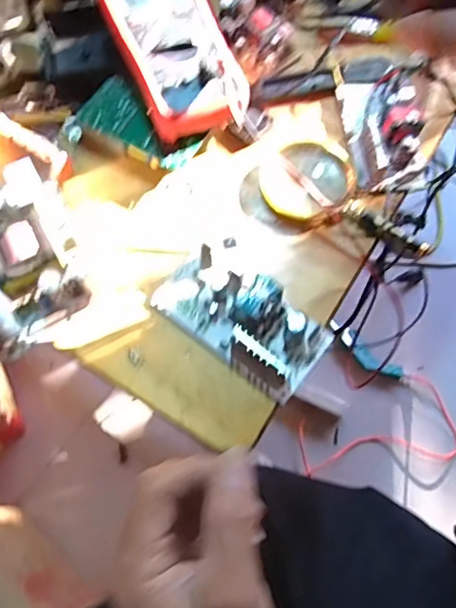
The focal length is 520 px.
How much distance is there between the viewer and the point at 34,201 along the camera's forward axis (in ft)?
1.56

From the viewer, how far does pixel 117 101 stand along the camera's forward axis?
1.687 ft

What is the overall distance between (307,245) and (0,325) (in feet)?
0.89

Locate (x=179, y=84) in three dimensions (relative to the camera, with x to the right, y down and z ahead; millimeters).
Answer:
(-44, -198, 469)

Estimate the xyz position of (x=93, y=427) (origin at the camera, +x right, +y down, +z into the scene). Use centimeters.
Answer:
(-24.4, 22.4, 97.2)

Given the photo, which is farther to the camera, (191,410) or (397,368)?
(397,368)

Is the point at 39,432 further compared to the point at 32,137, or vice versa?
the point at 39,432

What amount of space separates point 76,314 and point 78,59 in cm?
28.0

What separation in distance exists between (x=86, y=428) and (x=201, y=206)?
0.61m

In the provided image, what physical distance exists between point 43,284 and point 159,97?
0.19 m

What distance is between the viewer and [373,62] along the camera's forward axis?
1.746 feet

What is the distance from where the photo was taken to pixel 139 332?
1.498 feet

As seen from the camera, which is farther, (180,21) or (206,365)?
(180,21)

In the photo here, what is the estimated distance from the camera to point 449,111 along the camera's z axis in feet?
1.74

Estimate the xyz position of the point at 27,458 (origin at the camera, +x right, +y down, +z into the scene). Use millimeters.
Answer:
(-356, 275, 954)

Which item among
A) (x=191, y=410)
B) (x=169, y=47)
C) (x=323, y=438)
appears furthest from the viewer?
(x=323, y=438)

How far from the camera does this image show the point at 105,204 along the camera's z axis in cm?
50.2

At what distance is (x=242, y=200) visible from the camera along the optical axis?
0.50 metres

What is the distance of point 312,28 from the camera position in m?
0.57

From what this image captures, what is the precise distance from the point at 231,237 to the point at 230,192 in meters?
0.05

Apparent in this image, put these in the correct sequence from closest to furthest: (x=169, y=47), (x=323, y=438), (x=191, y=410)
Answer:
(x=191, y=410) → (x=169, y=47) → (x=323, y=438)

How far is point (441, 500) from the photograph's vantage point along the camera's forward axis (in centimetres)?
90.3

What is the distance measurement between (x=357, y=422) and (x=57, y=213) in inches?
26.63
